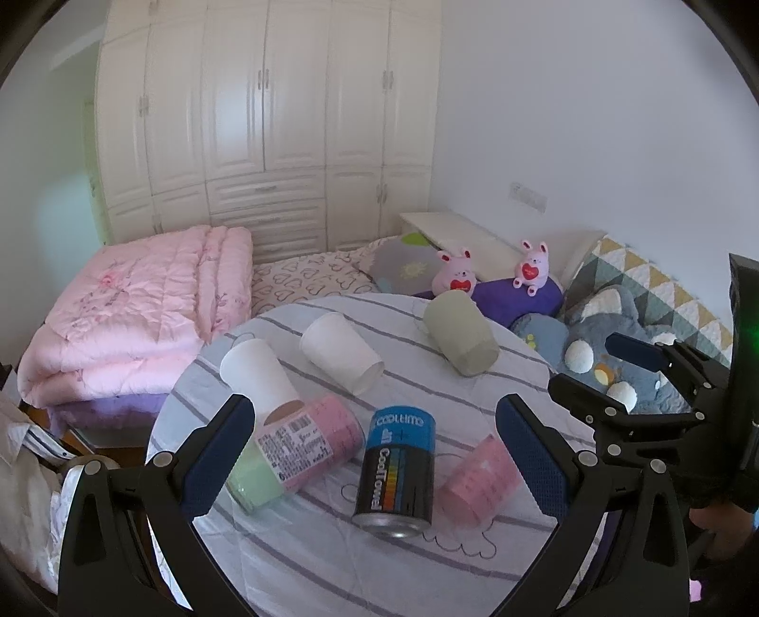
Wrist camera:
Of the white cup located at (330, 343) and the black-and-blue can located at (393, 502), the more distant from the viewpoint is the white cup.
